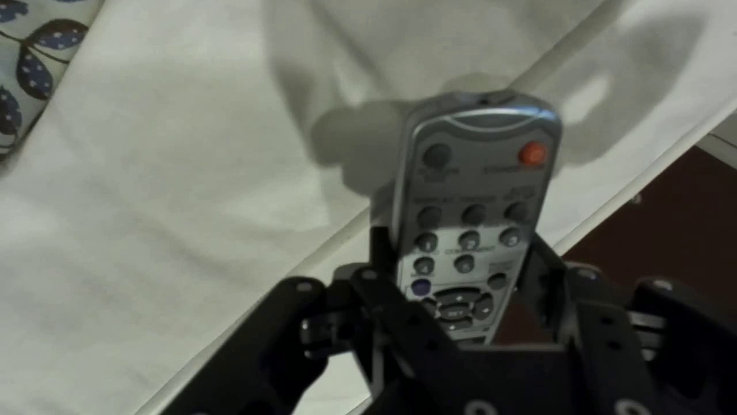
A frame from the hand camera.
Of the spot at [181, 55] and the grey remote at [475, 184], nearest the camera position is the grey remote at [475, 184].
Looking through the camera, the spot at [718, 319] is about 10.3 cm away.
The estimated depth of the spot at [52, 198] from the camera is 19.5 cm.
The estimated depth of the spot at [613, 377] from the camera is 7.6 cm.
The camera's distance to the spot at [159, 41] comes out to 17.0 cm.
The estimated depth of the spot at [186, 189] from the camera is 18.7 cm.
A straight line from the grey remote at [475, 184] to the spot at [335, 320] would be 6.0 cm long.
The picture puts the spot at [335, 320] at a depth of 11.6 cm.
